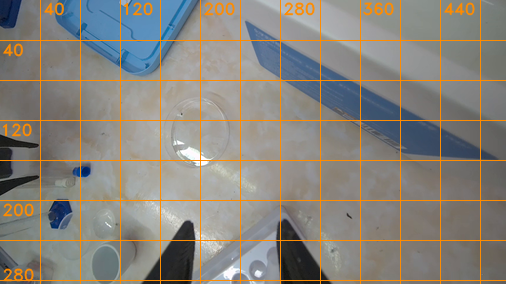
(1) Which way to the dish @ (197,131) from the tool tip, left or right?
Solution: left
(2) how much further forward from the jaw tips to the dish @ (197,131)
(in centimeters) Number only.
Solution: 18.1
